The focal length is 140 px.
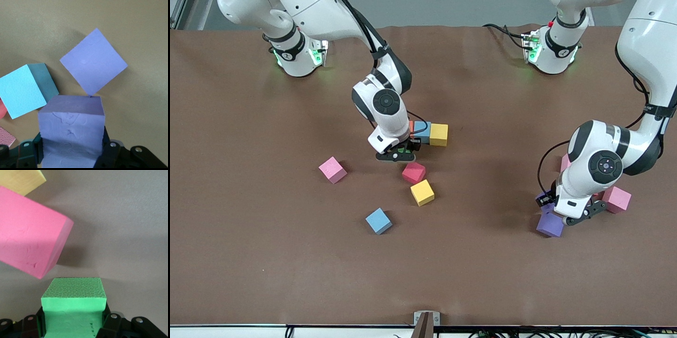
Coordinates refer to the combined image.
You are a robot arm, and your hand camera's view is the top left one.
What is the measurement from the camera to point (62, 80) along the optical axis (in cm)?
23.7

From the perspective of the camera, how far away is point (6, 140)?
248 millimetres

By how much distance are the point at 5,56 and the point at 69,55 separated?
0.139m

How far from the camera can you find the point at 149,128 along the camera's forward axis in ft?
0.790

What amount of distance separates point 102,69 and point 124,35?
3.42 inches

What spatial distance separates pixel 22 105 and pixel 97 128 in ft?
0.387

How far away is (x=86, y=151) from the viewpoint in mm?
126

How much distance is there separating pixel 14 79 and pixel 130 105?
188 millimetres

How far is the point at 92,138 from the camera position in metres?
0.122

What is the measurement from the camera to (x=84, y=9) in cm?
21.4

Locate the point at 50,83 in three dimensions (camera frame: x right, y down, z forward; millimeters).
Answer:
(-55, 0, 223)

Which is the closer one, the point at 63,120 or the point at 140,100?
the point at 63,120

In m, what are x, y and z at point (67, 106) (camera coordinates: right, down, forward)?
(-0.016, 0.022, 0.132)

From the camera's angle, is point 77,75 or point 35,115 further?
point 35,115

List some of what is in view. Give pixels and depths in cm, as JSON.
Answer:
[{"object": "purple block", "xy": [71, 134], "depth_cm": 12.2}]

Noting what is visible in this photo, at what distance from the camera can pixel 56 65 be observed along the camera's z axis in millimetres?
233

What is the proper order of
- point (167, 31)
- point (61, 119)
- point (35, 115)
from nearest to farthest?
point (61, 119) < point (167, 31) < point (35, 115)

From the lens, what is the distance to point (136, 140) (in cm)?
24.7
